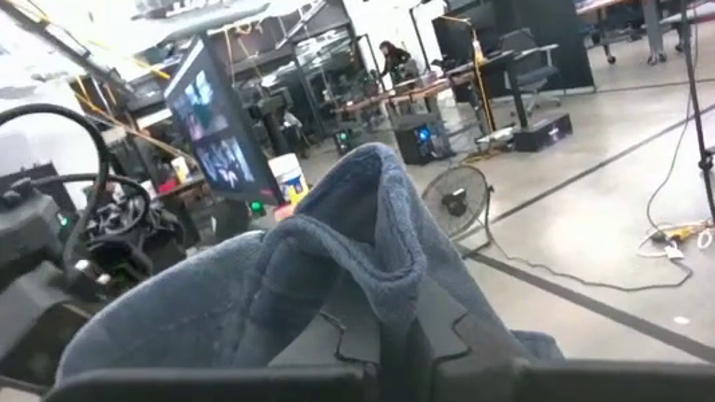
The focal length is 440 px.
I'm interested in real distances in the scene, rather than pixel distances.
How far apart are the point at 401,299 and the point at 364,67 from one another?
6.532m

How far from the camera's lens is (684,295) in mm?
2072

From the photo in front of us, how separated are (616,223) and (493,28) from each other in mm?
3469

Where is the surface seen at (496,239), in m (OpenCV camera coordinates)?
(0.997, 0.276, 3.187)

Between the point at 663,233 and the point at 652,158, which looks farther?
the point at 652,158

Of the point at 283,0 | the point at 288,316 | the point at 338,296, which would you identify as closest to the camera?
the point at 338,296

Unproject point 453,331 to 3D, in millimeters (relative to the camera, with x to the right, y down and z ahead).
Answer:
(15, 20, 69)

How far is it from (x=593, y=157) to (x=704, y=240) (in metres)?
1.716

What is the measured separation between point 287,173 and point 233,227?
13.57 inches

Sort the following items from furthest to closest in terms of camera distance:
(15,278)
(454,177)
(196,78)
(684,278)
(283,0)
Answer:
(283,0) > (454,177) > (684,278) > (196,78) > (15,278)

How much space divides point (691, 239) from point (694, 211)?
0.328 meters

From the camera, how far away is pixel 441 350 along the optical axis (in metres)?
0.064

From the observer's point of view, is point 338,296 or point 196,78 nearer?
point 338,296

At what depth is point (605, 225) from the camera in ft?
9.418

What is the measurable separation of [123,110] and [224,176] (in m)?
4.742

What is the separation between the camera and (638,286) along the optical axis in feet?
7.324

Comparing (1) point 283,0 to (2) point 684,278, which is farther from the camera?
(1) point 283,0

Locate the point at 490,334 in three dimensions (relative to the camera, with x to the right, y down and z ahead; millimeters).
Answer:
(21, 21, 68)

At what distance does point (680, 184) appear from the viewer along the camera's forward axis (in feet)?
9.985

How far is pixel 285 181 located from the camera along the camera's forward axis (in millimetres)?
1057

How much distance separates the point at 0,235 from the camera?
0.255 m

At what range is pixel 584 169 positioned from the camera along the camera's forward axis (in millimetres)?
3835

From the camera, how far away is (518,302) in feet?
8.014
